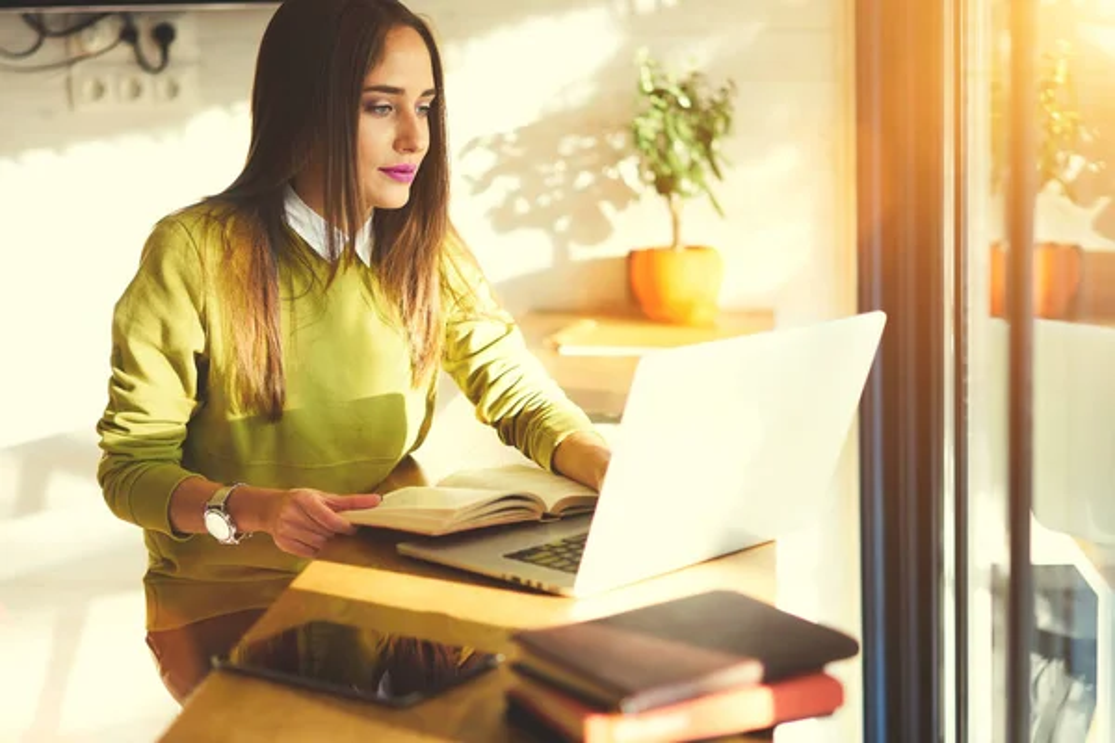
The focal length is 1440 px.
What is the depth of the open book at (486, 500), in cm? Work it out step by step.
Endpoints: (346, 519), (578, 483)
Physical size ≈ 22.9 cm
Size in the image = √((578 − 346)² + (519 − 483)²) = 235 px
Depth = focal length × physical size ÷ size in the image = 1440 × 22.9 ÷ 235 = 140.3 cm
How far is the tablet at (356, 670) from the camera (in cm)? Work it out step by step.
Endpoints: (214, 666), (498, 659)
Physical size ≈ 20.5 cm
Size in the image = √((498 − 214)² + (666 − 659)²) = 284 px
Depth = focal length × physical size ÷ size in the image = 1440 × 20.5 ÷ 284 = 103.9 cm
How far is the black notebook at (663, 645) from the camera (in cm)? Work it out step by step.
Endpoints: (513, 638), (857, 653)
Physical size ≈ 22.1 cm
Size in the image = √((857 − 513)² + (653 − 638)²) = 344 px
Depth = focal length × physical size ÷ size in the image = 1440 × 22.1 ÷ 344 = 92.5 cm
